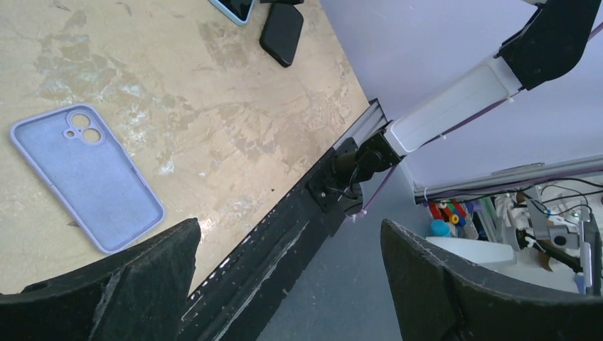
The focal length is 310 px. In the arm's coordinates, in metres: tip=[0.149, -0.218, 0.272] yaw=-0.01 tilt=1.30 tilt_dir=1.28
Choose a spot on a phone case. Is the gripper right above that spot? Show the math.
Phone case: pixel (87, 170)
Where the gripper would land: (123, 252)
Offset right in the image ≈ -0.050 m
Offset up in the image ≈ 0.080 m
Image right, in the arm's axes = (cos(yaw), sin(yaw)) = (cos(-0.01), sin(-0.01)) = (1.000, -0.010)
Image up, in the arm's axes = (-sin(yaw), cos(yaw)) = (0.010, 1.000)
Move = offset right · image right + offset up · image up = -0.050 · (1.000, -0.010) + 0.080 · (0.010, 1.000) = (-0.049, 0.081) m
Target = tip + move = (0.149, -0.218) + (-0.049, 0.081) = (0.100, -0.137) m
Length of the move = √((-0.049)² + 0.081²) = 0.095 m
Lined up (within 0.02 m)? 0.095 ≥ 0.02, so no
